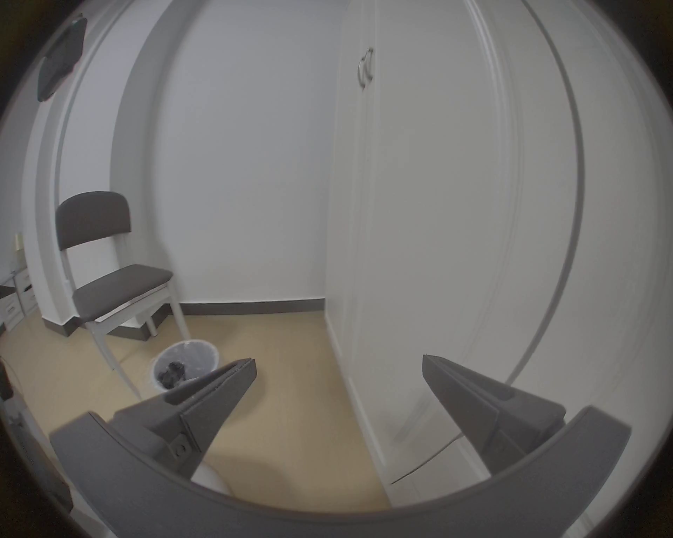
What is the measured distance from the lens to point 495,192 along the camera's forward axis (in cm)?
12.3

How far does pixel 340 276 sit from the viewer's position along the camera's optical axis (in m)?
0.63

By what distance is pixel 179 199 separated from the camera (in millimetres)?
756

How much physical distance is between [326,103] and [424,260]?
1.05 metres

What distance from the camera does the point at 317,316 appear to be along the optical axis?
113.7cm

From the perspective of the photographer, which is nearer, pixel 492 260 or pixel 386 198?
pixel 492 260

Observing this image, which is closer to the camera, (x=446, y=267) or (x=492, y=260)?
(x=492, y=260)

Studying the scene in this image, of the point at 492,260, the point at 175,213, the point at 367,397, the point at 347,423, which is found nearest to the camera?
the point at 492,260

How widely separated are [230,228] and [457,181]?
1.02 meters

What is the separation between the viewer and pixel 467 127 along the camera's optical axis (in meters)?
0.13

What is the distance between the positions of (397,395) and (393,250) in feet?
0.88

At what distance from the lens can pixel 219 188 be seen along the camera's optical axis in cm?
80.2

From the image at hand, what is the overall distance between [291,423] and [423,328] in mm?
590

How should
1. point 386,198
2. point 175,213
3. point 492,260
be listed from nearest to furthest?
1. point 492,260
2. point 386,198
3. point 175,213

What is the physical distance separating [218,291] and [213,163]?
0.73 m

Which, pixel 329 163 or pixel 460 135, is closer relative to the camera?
pixel 460 135

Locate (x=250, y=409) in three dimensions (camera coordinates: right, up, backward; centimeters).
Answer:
(-31.5, -51.0, -52.2)

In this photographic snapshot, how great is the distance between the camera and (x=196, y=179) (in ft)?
2.46

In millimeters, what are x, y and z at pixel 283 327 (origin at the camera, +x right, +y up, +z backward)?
(-308, -336, -1004)

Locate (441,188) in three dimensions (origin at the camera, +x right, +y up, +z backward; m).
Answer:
(0.127, 0.097, -0.188)

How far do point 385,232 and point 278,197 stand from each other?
76.1cm

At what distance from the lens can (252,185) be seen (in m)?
0.84

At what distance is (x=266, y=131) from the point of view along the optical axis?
75.9 cm
